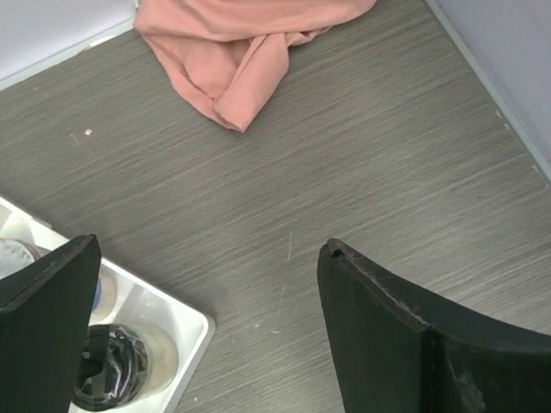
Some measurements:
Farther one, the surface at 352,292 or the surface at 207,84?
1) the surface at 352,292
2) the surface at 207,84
2)
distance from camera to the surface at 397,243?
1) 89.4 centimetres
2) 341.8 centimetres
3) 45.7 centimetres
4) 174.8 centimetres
3)
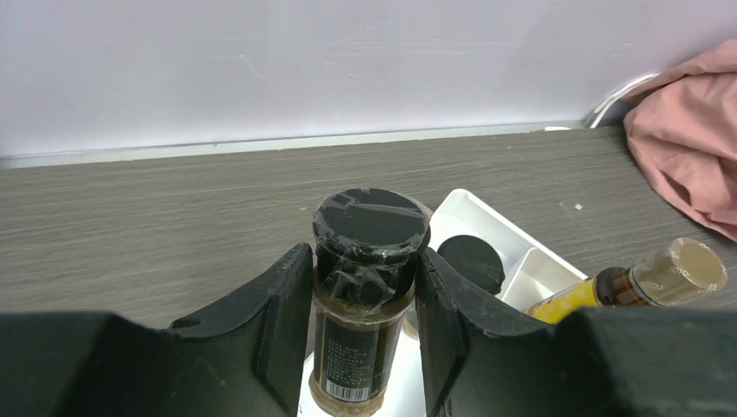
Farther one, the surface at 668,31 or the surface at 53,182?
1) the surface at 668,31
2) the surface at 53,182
1)
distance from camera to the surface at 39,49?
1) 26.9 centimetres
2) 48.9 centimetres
1)
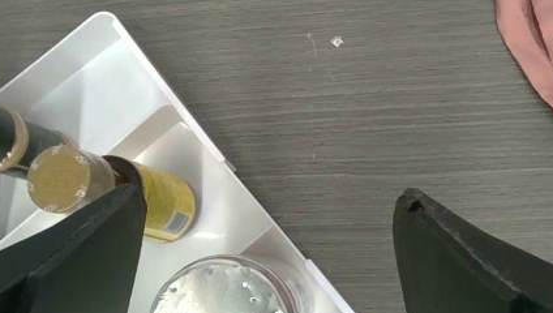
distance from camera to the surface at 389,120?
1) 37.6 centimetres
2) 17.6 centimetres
1)
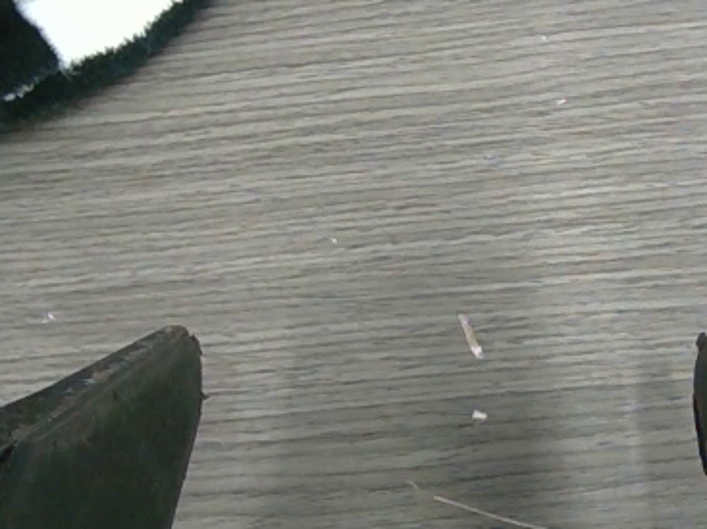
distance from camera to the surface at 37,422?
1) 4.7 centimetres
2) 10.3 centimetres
2)
